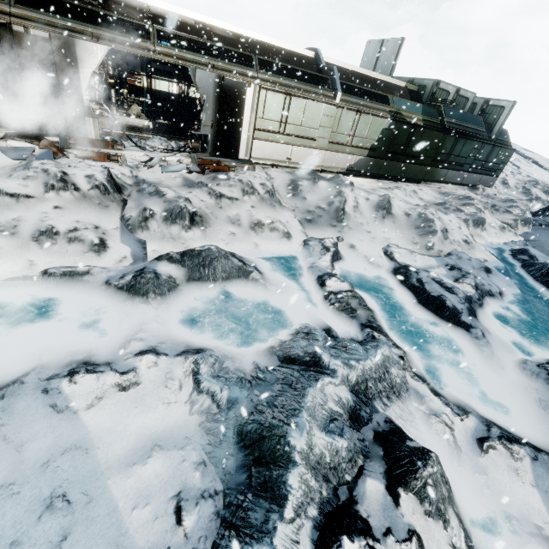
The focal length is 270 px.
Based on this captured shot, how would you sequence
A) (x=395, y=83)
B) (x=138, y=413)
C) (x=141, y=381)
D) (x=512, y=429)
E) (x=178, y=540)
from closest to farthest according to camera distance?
1. (x=178, y=540)
2. (x=138, y=413)
3. (x=141, y=381)
4. (x=512, y=429)
5. (x=395, y=83)

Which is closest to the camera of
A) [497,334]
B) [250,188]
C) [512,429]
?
[512,429]

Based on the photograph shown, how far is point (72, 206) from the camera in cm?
633

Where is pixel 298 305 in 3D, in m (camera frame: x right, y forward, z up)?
(0.55, 6.18, -0.71)

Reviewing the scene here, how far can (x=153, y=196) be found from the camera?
24.2 ft

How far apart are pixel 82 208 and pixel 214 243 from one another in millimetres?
3111

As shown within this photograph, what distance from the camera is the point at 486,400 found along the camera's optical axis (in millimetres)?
5113

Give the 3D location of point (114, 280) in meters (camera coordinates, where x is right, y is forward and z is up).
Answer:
(-3.12, 5.35, -0.13)

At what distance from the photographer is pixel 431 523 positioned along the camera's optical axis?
2.90 m

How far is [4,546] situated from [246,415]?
2363 millimetres

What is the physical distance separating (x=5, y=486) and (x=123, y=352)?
69.9 inches

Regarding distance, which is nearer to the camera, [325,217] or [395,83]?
[325,217]

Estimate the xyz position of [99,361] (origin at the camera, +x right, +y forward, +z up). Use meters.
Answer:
(-2.54, 3.98, -1.26)

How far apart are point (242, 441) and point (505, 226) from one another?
16607 mm

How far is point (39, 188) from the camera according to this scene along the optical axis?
6.13 metres

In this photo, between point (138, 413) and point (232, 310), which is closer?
point (138, 413)

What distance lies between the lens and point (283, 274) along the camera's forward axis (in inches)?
287

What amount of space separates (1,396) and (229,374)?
275cm

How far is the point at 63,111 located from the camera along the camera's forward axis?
8.69m

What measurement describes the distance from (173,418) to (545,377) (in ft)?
23.1

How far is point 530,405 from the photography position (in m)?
5.06

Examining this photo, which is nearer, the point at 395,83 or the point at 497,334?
the point at 497,334

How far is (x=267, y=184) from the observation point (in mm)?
9312
